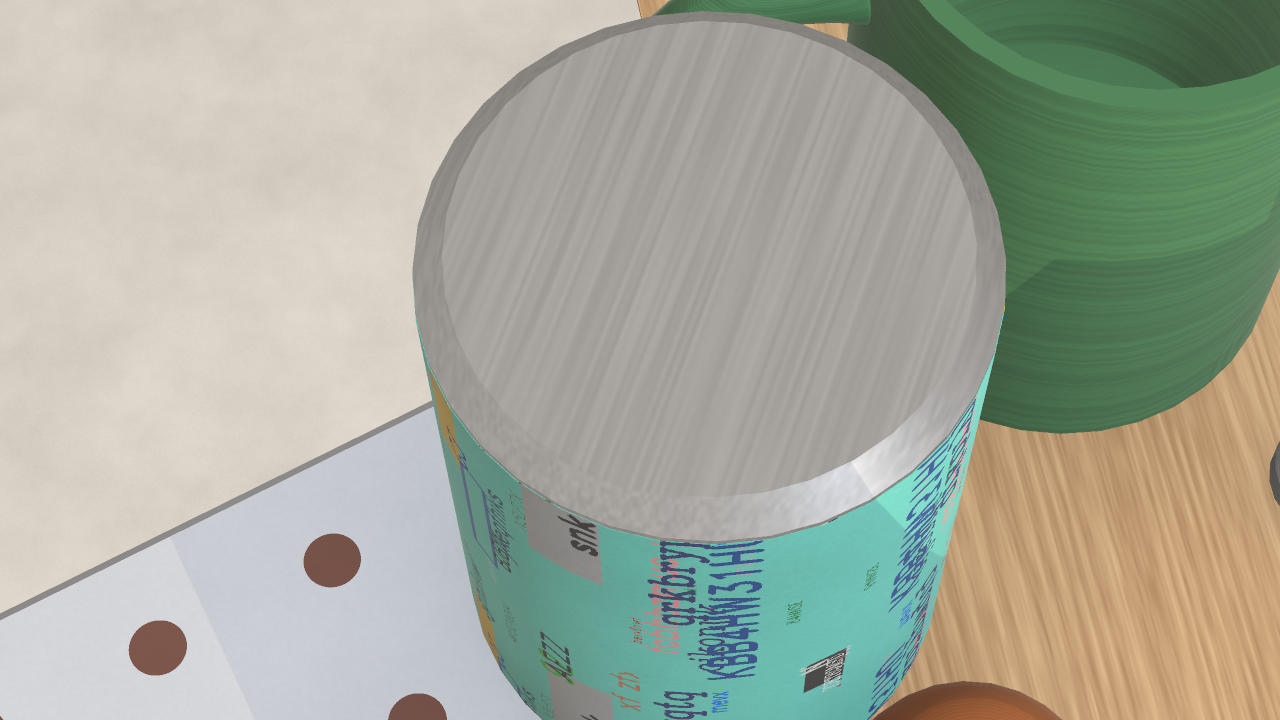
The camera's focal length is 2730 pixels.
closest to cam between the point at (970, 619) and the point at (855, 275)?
the point at (855, 275)
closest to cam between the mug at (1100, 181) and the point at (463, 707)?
the mug at (1100, 181)
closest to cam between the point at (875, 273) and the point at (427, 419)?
the point at (875, 273)
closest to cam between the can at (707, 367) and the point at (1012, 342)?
the can at (707, 367)
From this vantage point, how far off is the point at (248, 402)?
1282mm
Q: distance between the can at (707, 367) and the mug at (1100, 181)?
71mm
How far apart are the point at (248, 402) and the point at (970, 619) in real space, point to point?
884mm
